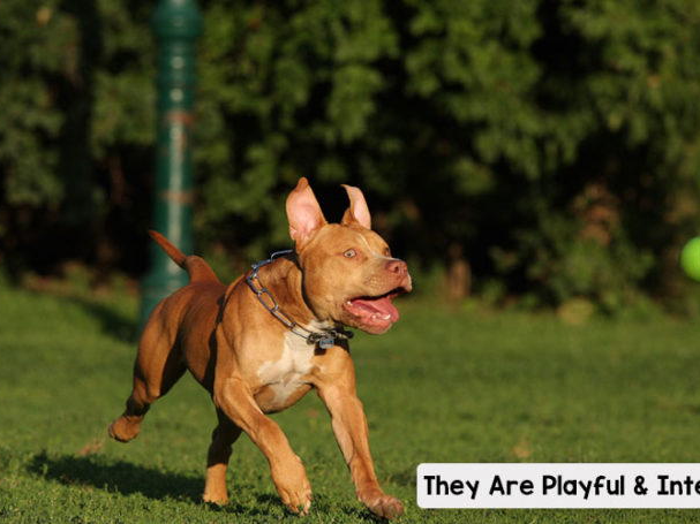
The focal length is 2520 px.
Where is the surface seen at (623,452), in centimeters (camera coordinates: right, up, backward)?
(199, -139, -1835)

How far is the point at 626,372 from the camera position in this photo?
28325mm

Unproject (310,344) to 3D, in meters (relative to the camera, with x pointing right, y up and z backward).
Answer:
(-0.19, -0.40, -12.06)

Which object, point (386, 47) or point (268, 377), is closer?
point (268, 377)

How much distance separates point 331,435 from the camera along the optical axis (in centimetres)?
2033

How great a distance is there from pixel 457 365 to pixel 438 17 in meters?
7.70

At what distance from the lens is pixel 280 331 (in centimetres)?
1211

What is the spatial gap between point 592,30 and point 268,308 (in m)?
22.6

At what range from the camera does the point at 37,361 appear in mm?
29023

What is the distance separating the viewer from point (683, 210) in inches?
1529

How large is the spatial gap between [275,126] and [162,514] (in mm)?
26856

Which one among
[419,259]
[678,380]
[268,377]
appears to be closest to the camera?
[268,377]

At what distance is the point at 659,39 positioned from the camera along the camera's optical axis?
1377 inches

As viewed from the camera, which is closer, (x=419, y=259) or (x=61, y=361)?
(x=61, y=361)

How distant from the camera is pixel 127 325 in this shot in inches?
1391

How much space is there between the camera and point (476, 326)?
121 feet

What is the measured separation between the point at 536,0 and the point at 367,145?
518cm

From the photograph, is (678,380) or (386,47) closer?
(678,380)

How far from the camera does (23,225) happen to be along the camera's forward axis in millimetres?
47977

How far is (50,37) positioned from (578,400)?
15.2 m

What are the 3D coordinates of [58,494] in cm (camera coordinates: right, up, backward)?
(-160, -128, -1383)

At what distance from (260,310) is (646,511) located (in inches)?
116

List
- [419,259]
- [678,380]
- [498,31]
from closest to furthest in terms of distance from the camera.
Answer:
[678,380]
[498,31]
[419,259]
